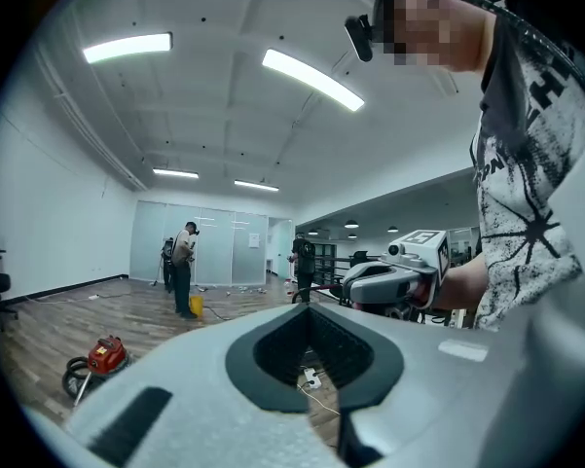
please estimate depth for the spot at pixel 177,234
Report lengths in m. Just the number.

3.96

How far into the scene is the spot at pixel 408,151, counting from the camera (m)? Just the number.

1.86

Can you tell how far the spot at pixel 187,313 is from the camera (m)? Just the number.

2.02

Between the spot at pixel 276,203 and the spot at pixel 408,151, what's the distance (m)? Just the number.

4.42

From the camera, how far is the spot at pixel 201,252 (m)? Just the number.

4.25

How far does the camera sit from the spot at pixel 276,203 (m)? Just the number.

5.47

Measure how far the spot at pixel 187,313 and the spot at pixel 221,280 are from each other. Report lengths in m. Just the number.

2.44

